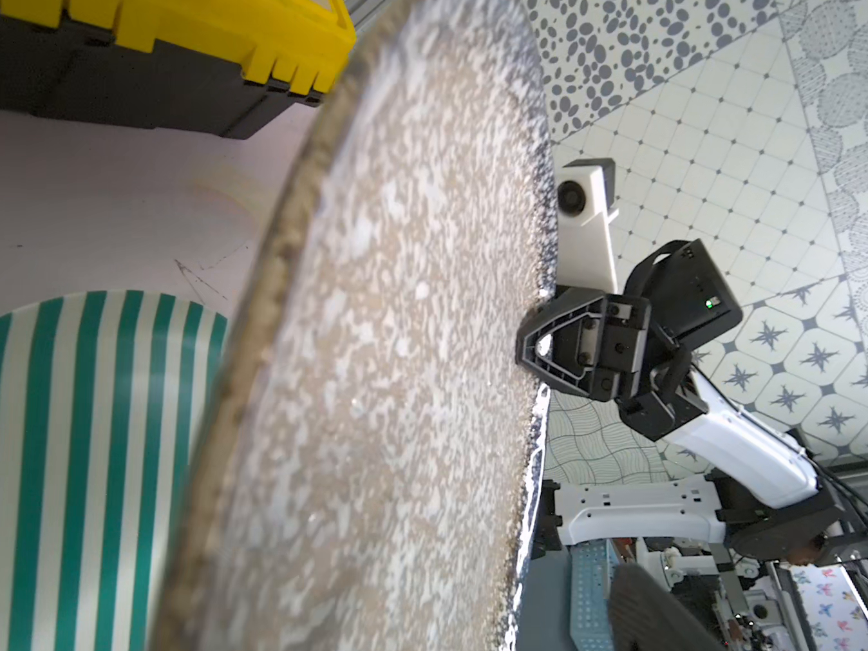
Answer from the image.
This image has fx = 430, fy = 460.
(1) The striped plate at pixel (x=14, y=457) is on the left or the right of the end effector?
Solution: left
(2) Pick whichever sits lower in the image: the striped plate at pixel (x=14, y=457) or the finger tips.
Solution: the finger tips
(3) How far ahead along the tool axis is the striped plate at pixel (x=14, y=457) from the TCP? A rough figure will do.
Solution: 4 inches
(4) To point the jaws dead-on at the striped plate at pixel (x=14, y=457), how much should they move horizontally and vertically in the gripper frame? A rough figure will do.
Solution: left: 8 inches, down: 2 inches
